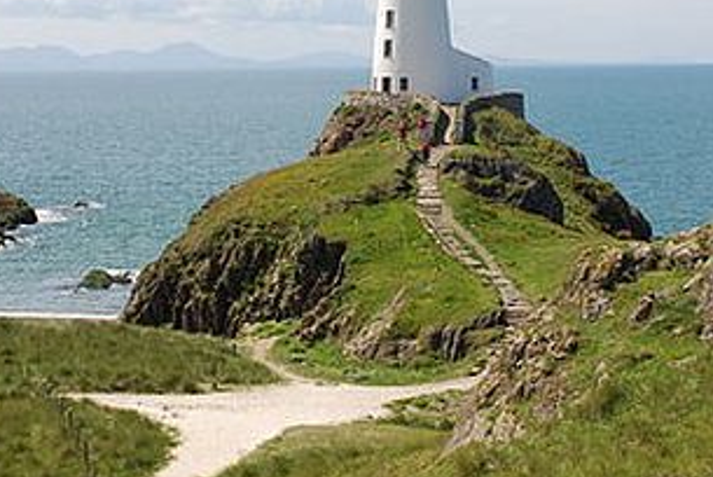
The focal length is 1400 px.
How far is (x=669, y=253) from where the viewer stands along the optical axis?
124 feet

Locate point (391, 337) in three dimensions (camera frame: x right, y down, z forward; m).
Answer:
(1.58, 4.50, 63.76)

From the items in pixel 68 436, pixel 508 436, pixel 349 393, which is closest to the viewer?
pixel 508 436

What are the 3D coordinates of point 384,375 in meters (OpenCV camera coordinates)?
(1.19, 5.85, 60.26)

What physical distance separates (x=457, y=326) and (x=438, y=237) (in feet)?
39.2

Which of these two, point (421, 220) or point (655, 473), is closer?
point (655, 473)

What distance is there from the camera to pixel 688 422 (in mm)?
29818

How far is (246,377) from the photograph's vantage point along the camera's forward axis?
59.7 meters

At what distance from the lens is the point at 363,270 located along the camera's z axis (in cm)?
7142

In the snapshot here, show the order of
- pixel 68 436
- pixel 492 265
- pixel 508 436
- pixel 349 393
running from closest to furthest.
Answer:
pixel 508 436
pixel 68 436
pixel 349 393
pixel 492 265

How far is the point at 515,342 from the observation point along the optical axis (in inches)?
1515

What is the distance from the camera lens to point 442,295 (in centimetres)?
6521

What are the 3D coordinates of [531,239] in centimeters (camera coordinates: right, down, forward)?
(926, 6, 7443)

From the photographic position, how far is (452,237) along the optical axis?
73276 millimetres

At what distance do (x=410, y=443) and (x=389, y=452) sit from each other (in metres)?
2.12

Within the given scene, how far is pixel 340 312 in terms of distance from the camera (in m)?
68.8

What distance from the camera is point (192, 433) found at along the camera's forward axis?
151 feet

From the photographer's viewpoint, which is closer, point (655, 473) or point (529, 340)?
point (655, 473)

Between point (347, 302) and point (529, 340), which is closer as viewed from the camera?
point (529, 340)

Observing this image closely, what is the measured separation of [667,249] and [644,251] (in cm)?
63

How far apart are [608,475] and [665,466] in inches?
44.2

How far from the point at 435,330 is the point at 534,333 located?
79.9 ft

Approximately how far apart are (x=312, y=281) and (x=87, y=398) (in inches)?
930
